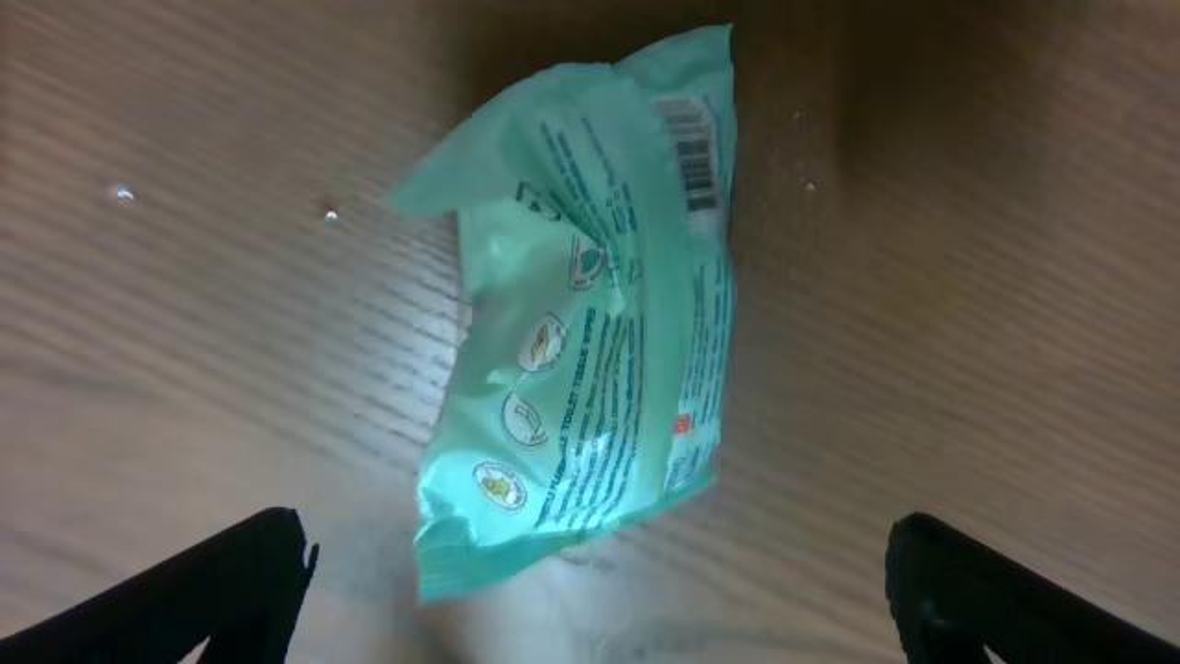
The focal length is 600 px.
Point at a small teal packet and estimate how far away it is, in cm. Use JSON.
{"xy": [579, 174], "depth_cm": 11.0}
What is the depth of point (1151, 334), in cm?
16.4
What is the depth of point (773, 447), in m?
0.17
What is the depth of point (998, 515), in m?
0.18
